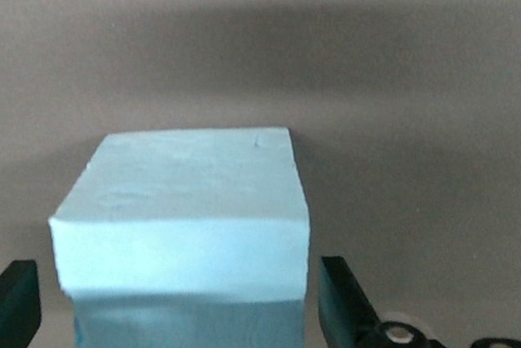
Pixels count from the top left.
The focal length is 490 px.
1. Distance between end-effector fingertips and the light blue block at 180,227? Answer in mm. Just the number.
67
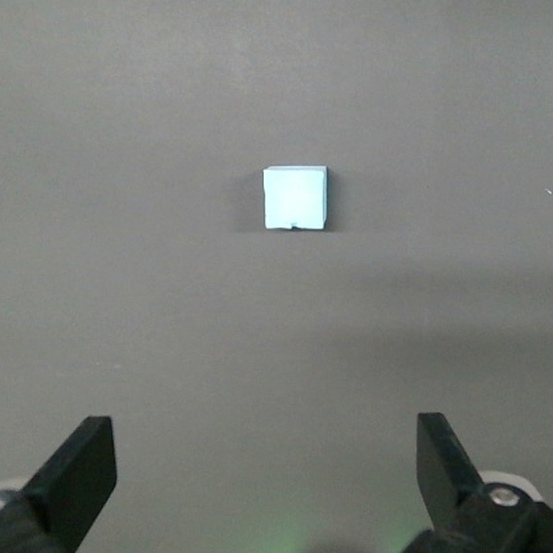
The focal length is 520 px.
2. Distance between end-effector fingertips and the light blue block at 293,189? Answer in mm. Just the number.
378
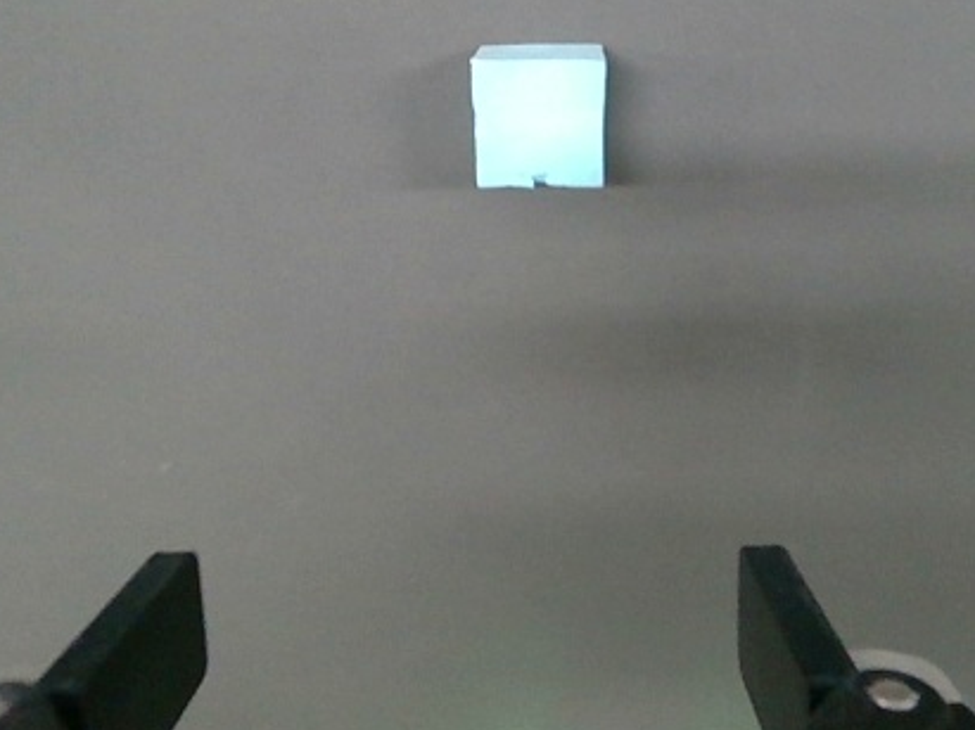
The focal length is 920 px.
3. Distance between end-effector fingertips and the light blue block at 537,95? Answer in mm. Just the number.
282
